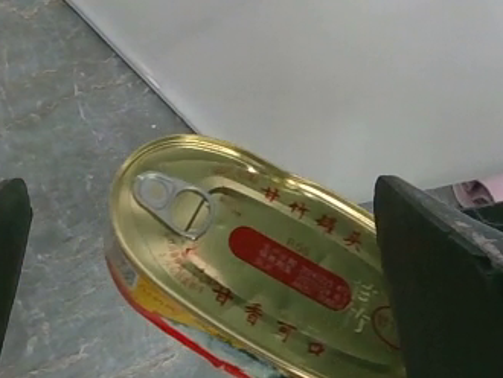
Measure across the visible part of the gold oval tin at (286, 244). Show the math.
True size ≈ 6.8 cm
Opposite edges: (237, 347), (316, 185)
Apparent size = √((316 - 237)² + (347 - 185)²) = 180 px
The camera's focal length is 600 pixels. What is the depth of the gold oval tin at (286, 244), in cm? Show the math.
Depth = focal length × true size / apparent size = 600 × 6.8 / 180 = 22.7 cm
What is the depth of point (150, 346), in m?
0.377
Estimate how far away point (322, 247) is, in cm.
22.3
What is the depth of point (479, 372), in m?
0.086
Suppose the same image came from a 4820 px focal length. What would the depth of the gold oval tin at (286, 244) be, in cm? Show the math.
Depth = focal length × true size / apparent size = 4820 × 6.8 / 180 = 182.1 cm
